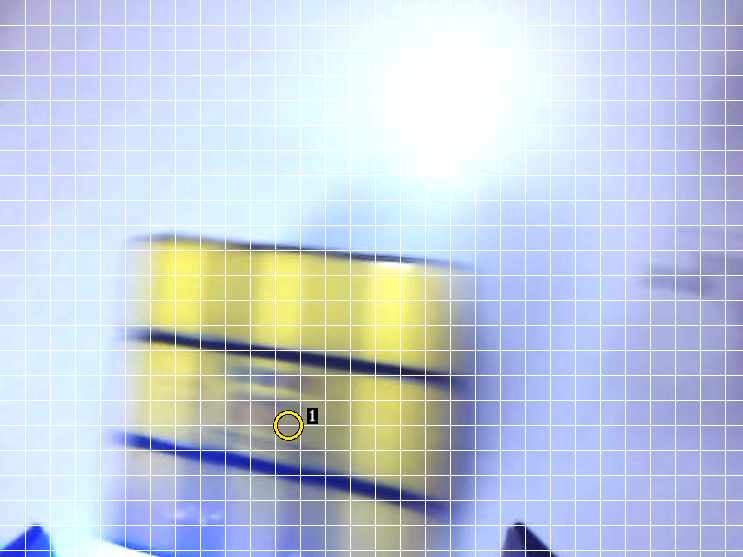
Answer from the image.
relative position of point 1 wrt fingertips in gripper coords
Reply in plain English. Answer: Go 0.1 centimeters right, 1.0 centimeters up and 1.4 centimeters forward.
